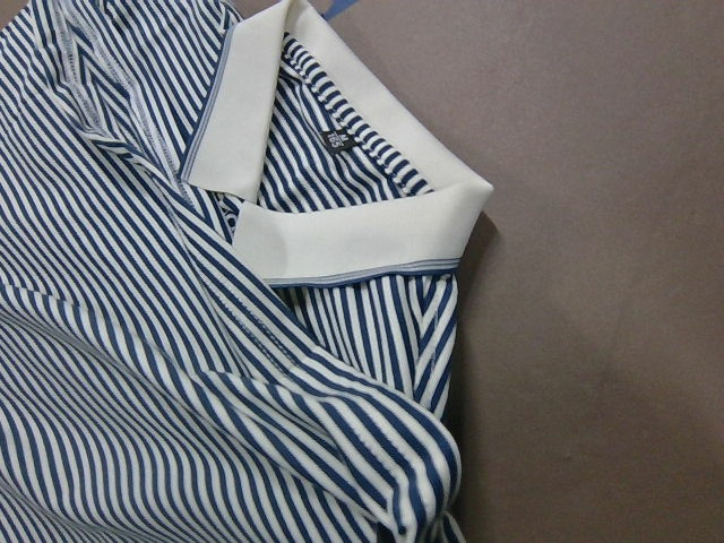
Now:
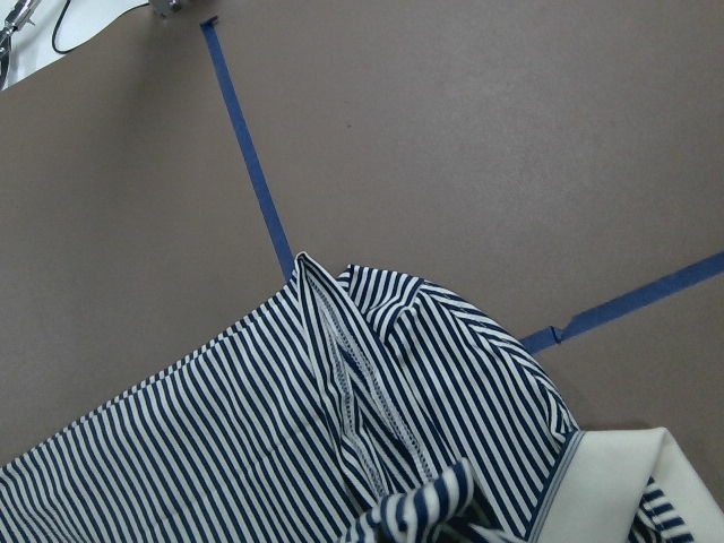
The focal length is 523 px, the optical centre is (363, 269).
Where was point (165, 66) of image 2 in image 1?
out of view
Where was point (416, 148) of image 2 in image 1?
out of view
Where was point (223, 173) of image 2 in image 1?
out of view
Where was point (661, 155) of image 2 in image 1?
out of view
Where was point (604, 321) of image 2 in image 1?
out of view
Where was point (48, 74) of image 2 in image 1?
out of view
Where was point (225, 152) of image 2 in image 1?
out of view
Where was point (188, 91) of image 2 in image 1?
out of view
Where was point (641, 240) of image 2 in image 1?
out of view
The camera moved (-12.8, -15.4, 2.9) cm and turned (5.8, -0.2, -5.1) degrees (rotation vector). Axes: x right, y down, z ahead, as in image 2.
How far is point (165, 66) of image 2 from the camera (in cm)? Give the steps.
Same point in image 1: out of view, so can't triangulate
Depth ≈ 43.2 cm
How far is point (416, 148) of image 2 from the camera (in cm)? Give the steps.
Same point in image 1: out of view, so can't triangulate
Depth ≈ 34.3 cm
